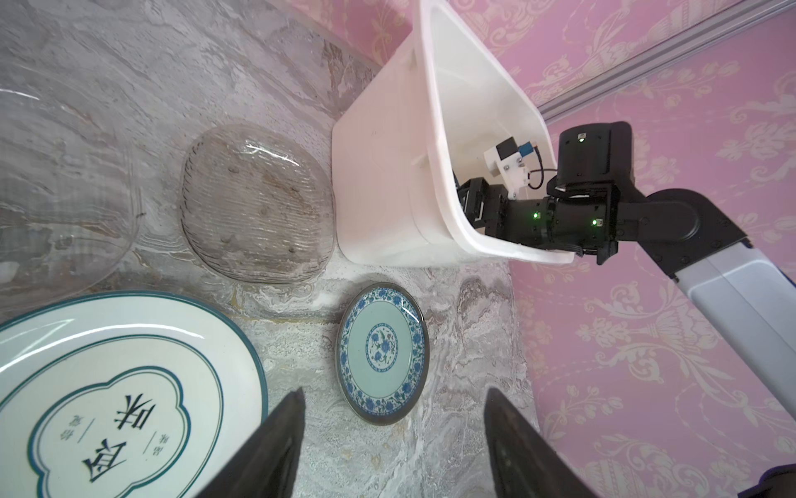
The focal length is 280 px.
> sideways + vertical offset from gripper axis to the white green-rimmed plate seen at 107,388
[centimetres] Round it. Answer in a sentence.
The alignment correction needed for the white green-rimmed plate seen at 107,388 in the gripper's own frame is 19 cm to the left and 7 cm down.
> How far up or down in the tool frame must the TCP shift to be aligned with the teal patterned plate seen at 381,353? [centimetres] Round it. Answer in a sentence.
The up/down offset of the teal patterned plate seen at 381,353 from the tool axis, in the tool frame, is 18 cm down.
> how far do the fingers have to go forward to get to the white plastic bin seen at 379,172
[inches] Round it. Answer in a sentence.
Ignoring sideways offset, the white plastic bin seen at 379,172 is ahead of the fingertips along the gripper's pointing direction by 9 in.
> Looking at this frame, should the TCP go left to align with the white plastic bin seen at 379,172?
yep
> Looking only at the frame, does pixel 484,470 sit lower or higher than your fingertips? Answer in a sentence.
In the frame, pixel 484,470 appears lower than the fingertips.
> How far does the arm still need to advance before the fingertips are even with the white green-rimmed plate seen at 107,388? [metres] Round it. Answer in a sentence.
The approach depth from the fingertips to the white green-rimmed plate seen at 107,388 is about 0.07 m.
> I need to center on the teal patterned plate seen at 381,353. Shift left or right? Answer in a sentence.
Compared with the jaws, the teal patterned plate seen at 381,353 is off to the left.
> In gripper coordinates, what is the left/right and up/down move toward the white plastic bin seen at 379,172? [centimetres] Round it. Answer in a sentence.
To line the gripper up with the white plastic bin seen at 379,172 in its own frame, it should move 1 cm to the left and 2 cm up.
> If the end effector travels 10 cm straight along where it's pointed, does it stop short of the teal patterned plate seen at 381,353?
yep
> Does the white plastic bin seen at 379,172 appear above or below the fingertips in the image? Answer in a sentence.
The white plastic bin seen at 379,172 appears above the fingertips in the image.
